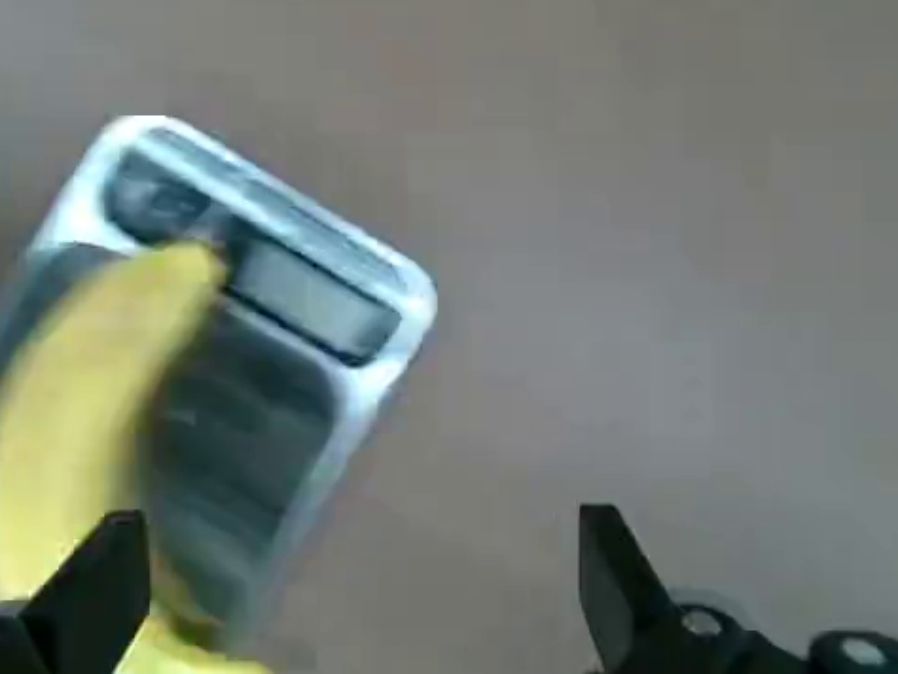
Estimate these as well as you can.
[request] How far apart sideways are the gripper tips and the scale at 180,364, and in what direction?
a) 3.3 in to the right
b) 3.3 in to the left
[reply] b
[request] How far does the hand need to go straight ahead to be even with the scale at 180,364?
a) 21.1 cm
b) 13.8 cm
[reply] b
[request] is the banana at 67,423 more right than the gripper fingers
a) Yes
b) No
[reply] b
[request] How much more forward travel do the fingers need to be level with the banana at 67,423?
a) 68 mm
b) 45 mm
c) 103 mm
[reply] c
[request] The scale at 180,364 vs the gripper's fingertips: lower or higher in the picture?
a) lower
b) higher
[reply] b
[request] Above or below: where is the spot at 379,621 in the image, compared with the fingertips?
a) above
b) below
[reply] b
